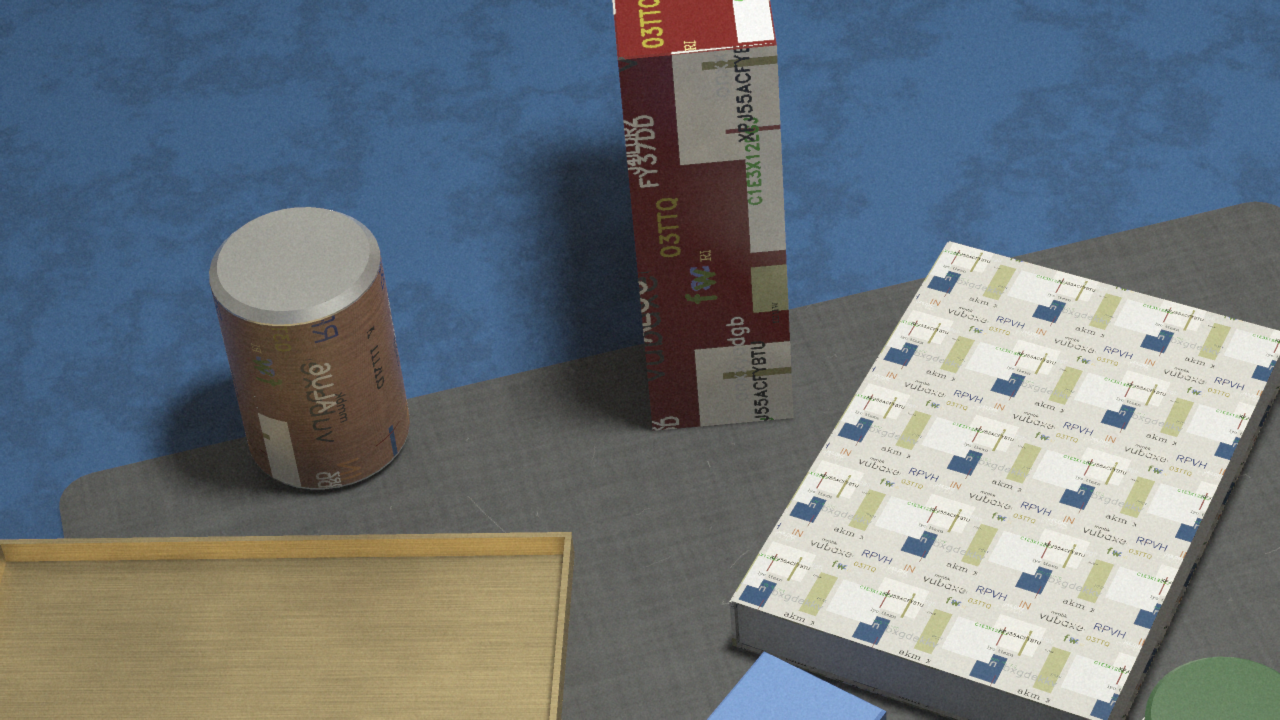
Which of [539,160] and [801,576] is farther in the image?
[539,160]

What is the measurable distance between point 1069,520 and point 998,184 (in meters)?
0.25

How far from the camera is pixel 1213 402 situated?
4.046 ft

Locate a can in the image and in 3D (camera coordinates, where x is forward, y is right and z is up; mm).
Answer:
[311,346], at (1207, -139, 6)

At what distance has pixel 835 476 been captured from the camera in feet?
3.99

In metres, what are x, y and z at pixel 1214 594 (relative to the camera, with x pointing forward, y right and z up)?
(1.194, 0.241, -0.098)

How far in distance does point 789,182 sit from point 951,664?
1.114 feet

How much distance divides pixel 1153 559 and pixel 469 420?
0.32 meters

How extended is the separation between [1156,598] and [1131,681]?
0.04m

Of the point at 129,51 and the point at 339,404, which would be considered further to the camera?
the point at 129,51

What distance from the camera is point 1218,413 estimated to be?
1.23 meters

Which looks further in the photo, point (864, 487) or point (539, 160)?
point (539, 160)

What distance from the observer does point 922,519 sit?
119.6cm

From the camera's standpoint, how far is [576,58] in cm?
148.4

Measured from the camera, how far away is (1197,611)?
1188 millimetres

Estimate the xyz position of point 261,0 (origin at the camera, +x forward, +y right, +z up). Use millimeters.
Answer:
(1539, -205, 195)

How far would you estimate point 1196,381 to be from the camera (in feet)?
4.08

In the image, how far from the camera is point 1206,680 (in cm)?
102.2
